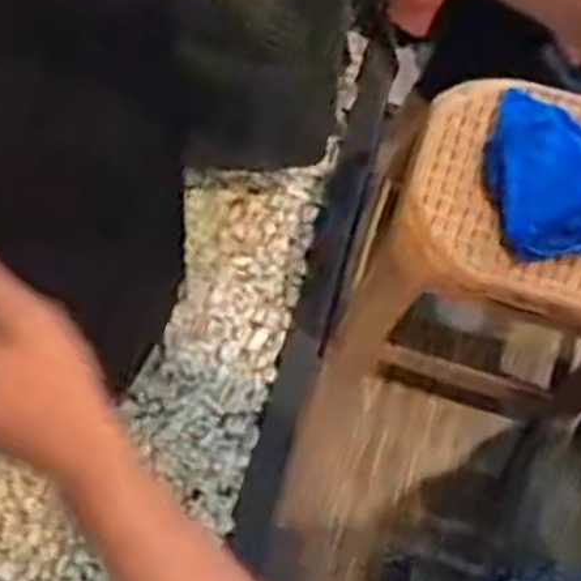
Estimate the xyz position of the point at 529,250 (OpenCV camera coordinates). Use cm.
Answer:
(26.3, -4.4, 108.5)

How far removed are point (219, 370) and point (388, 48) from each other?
0.57 meters

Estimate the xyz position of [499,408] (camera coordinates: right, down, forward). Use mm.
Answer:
(315, 178, 1477)

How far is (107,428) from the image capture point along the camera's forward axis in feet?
1.49

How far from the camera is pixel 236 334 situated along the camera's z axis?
4.761 ft

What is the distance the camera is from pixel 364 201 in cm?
154.1

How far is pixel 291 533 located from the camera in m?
1.42

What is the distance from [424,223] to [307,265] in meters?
0.41

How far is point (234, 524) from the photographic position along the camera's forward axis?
136.9cm

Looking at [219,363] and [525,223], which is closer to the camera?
[525,223]

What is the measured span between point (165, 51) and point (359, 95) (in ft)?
1.81

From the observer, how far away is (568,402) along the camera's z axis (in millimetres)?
1451

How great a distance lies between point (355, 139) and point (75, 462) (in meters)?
1.18

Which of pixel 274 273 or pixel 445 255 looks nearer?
pixel 445 255

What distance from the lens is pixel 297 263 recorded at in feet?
4.87

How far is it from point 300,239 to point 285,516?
419 millimetres

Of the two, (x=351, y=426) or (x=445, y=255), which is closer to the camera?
(x=445, y=255)

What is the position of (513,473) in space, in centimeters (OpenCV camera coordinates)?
(33.4, 27.5, 146.2)

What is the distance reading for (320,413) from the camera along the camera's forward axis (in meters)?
1.47

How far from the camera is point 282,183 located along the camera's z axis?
4.948ft

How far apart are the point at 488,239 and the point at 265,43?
1.067 feet
